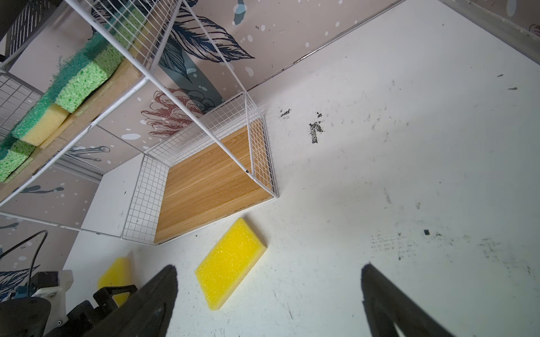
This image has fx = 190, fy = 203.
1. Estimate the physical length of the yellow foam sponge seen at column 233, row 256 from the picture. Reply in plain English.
Judging from the image, the yellow foam sponge seen at column 233, row 256 is about 11.5 cm long.
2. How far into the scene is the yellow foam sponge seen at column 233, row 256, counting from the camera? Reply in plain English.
Along the camera's viewing axis, the yellow foam sponge seen at column 233, row 256 is 29.7 cm out.
